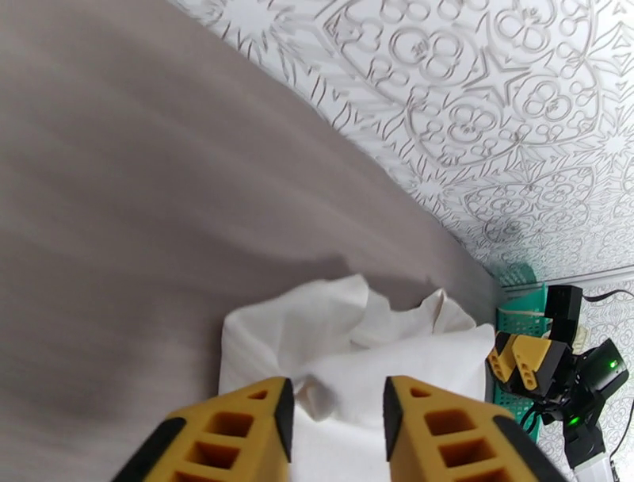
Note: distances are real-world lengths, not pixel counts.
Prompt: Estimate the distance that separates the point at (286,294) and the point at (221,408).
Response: The distance separating the point at (286,294) and the point at (221,408) is roughly 8.9 cm.

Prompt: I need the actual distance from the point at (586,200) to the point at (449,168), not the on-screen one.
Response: A string stretched from the point at (586,200) to the point at (449,168) would measure 20.1 cm.

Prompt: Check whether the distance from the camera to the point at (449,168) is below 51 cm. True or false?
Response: True

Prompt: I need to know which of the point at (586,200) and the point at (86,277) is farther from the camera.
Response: Of the point at (586,200) and the point at (86,277), the more remote from the camera is the point at (586,200).

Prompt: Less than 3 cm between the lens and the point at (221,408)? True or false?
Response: False

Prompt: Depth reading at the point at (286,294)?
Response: The camera is separated from the point at (286,294) by 15.7 cm.

